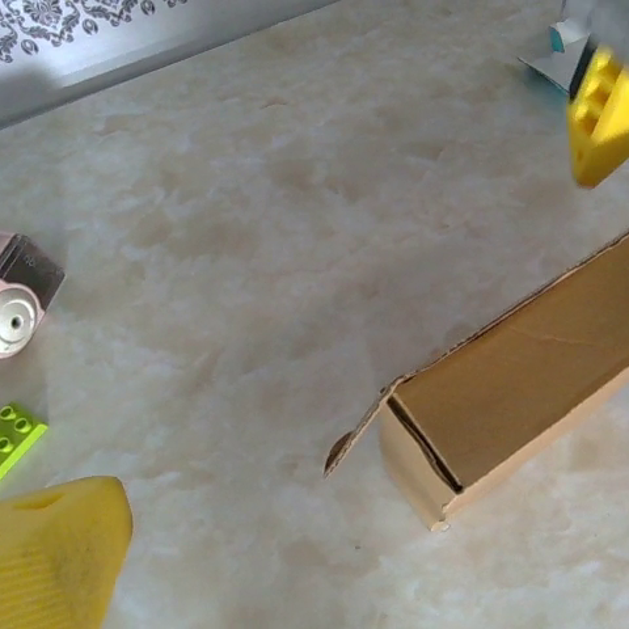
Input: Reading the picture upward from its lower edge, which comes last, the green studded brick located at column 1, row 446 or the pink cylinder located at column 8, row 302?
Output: the pink cylinder
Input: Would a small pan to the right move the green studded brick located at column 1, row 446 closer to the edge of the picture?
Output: yes
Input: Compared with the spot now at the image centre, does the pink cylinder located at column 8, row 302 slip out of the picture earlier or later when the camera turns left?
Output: later
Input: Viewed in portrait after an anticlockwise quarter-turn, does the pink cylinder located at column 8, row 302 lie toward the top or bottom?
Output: bottom
